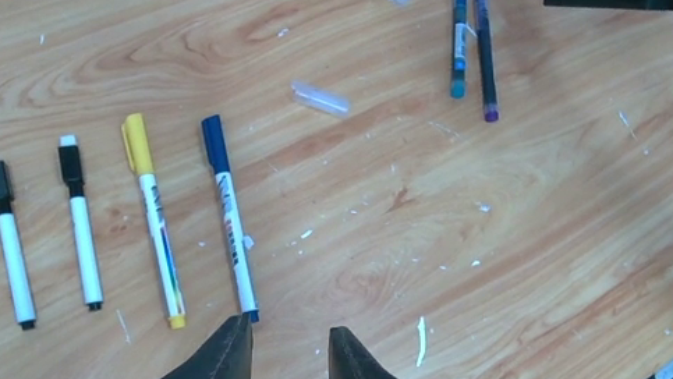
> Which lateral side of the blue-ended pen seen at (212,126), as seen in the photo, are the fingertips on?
Right
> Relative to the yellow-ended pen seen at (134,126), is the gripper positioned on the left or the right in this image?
Right
